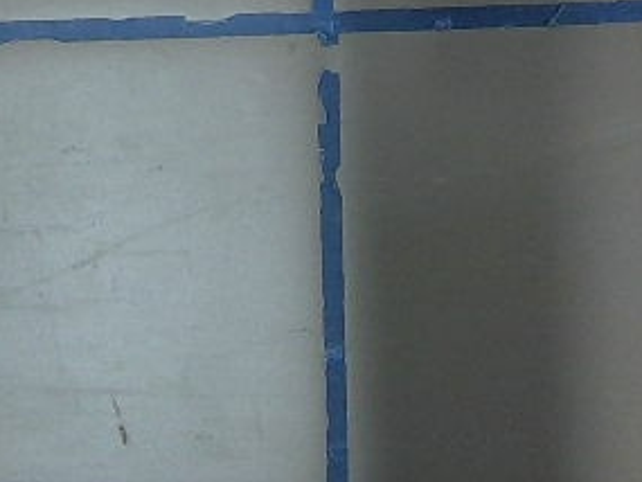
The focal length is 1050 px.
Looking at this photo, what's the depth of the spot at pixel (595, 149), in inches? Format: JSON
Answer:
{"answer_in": 18.8}
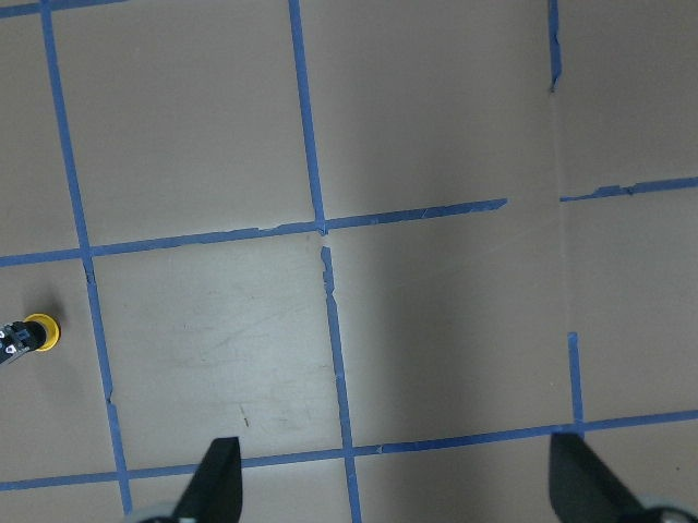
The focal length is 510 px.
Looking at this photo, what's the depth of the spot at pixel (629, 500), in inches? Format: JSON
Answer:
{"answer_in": 4.2}
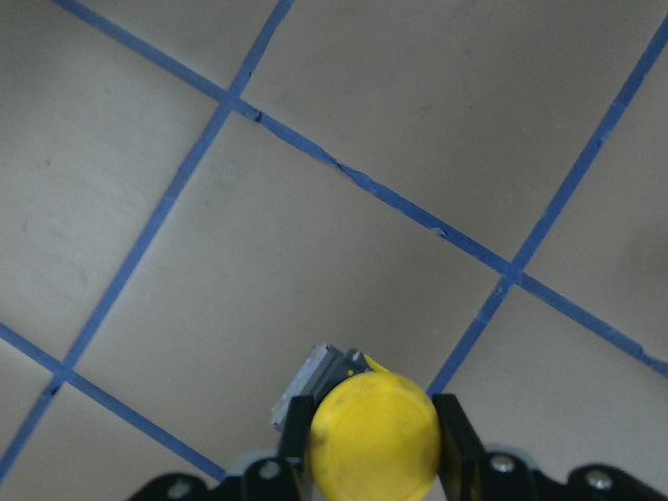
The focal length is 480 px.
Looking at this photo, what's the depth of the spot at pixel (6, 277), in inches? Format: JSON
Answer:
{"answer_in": 14.5}
